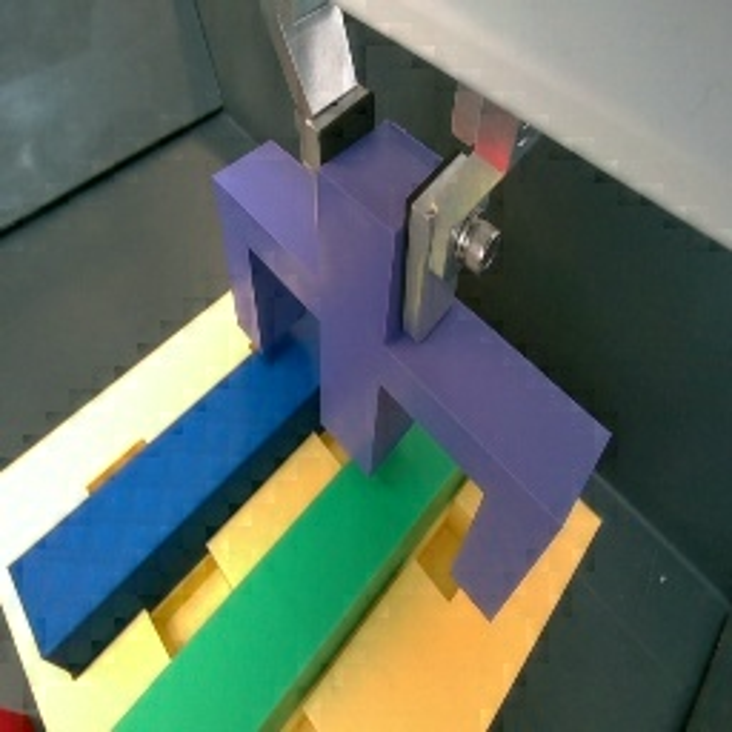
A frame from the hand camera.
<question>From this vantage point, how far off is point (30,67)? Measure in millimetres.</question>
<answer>398</answer>
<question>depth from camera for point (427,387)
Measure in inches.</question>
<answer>5.4</answer>
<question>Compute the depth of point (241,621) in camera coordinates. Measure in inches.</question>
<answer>6.9</answer>
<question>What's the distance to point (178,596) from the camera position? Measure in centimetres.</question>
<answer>21.9</answer>
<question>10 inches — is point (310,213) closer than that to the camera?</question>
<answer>Yes</answer>
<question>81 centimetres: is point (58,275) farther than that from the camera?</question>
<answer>No</answer>
